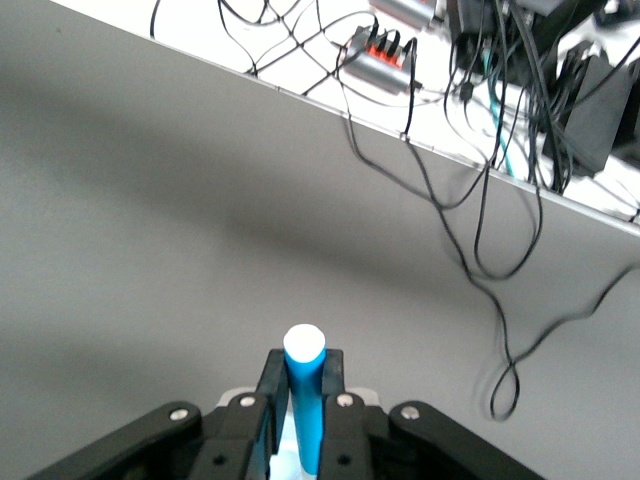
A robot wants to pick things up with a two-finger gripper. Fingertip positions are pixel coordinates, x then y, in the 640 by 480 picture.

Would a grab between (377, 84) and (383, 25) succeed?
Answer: Yes

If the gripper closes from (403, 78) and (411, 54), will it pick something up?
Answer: No

